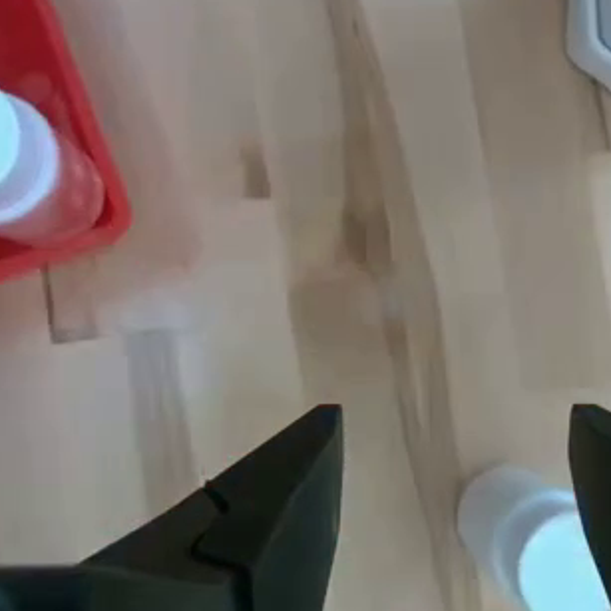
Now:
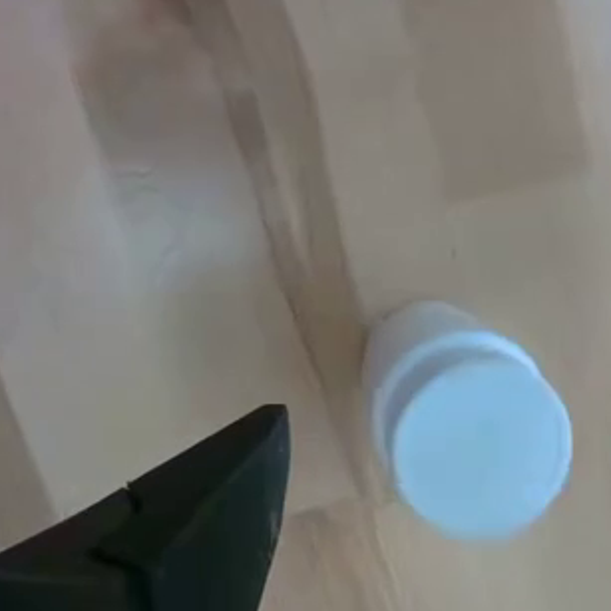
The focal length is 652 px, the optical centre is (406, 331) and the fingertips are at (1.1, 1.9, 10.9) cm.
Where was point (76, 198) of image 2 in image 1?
[276, 375]
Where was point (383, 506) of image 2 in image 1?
out of view
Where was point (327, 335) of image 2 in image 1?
[434, 486]
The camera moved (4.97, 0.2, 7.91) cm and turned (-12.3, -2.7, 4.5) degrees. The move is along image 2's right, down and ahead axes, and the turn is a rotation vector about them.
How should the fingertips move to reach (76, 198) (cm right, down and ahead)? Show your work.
Same point in image 1: (276, 375)
Lens distortion: small
With the camera's turn undone = (276, 375) rotated by (12.3, 2.7, -4.5) degrees = (305, 244)
Parallax in x = 305 - 76 = 229 px
Pixels from centre = 305 - 406 = -101 px
Depth = (focal length · move right - pixels from centre · move ahead) / parallax = (652 · 4.97 - (-101) · 7.91) / 229 = (3240.44 - (-798.91)) / 229 = 4039.35 / 229 = 17.6 cm
Right of the camera = (x - centre x) · depth / focal length = (76 - 406) · 17.6 / 652 = -8.9 cm
Down from the camera = (y - centre y) · depth / focal length = (198 - 331) · 17.6 / 652 = -3.6 cm
From the fingertips = (right, down, depth) - fingertips = (-8.9, -3.6, 17.6) - (1.1, 1.9, 10.9) = (-10.0, -5.5, 6.7) cm
If I closed now, would that point be between the fingertips? no
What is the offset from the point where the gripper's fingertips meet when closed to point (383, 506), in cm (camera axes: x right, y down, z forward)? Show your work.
Same point in image 1: out of view, so can't triangulate
Depth ≈ 20.0 cm
Right of the camera = (x - centre x) · depth / focal length = (383 - 406) · 20.0 / 652 = -0.7 cm
Down from the camera = (y - centre y) · depth / focal length = (506 - 331) · 20.0 / 652 = 5.4 cm
From the fingertips = (right, down, depth) - fingertips = (-0.7, 5.4, 20.0) - (1.1, 1.9, 10.9) = (-1.8, 3.5, 9.1) cm
If I closed now, would that point be between the fingertips? no
